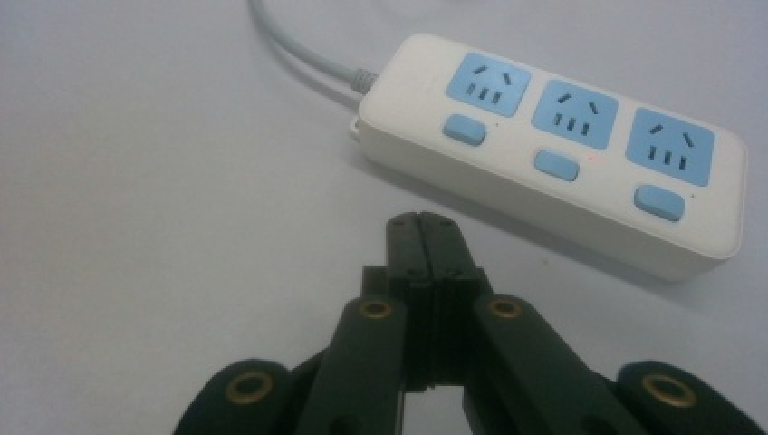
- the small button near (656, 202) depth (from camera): 15.5 cm
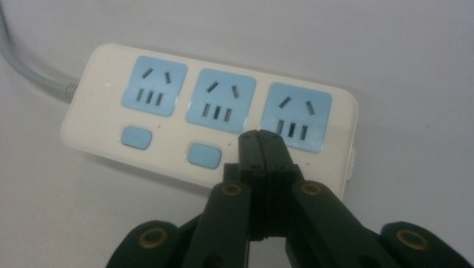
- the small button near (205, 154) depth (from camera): 13.1 cm
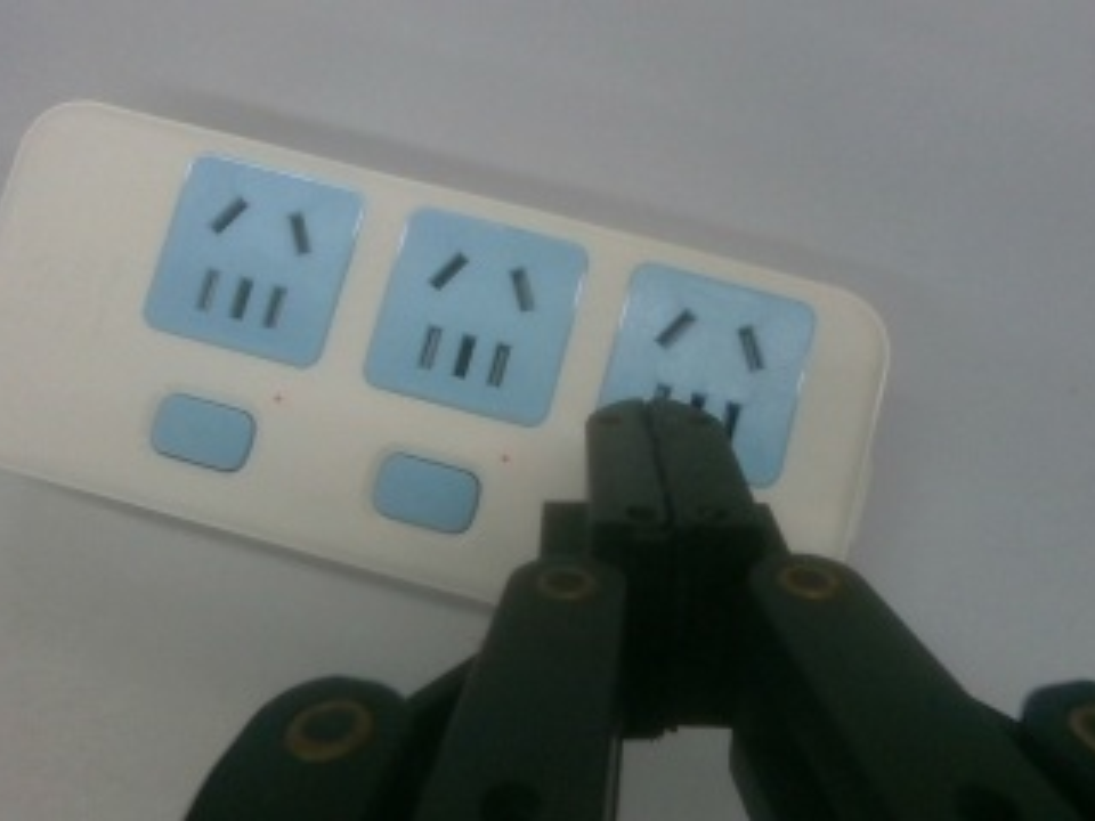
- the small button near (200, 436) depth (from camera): 13.1 cm
